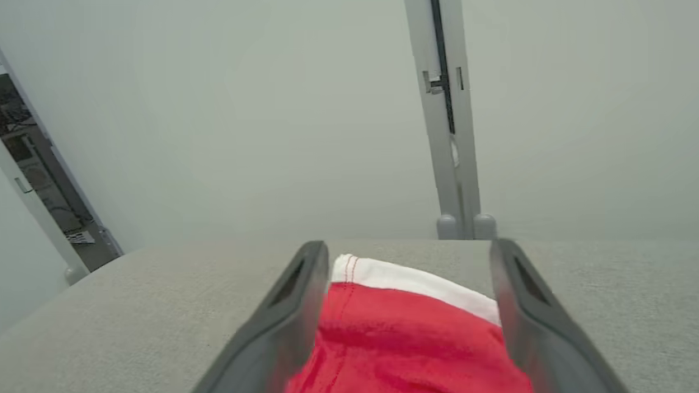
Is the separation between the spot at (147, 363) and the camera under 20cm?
No.
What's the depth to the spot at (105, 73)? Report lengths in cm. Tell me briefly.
93.0cm from the camera.
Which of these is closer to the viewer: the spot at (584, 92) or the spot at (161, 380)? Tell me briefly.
The spot at (161, 380) is the nearer one.
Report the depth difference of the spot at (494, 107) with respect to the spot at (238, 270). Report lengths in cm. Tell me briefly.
Approximately 14.1cm.
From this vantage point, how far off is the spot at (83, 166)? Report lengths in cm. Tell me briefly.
111.8cm from the camera.
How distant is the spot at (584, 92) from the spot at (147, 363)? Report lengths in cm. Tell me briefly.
Straight line: 64.3cm.
